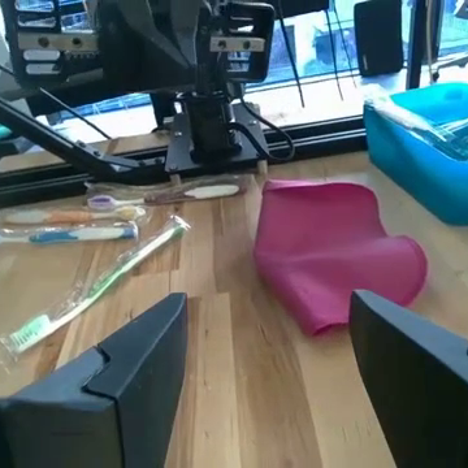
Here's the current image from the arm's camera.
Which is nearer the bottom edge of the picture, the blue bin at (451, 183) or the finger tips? the finger tips
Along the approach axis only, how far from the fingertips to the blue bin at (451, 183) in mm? 252 millimetres
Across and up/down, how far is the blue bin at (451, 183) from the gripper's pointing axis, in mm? 170 millimetres right and 30 millimetres down
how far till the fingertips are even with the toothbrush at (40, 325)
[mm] 200 millimetres
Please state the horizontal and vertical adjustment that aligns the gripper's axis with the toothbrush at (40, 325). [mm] 171 millimetres left and 136 millimetres down
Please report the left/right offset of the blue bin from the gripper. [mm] 170 millimetres right
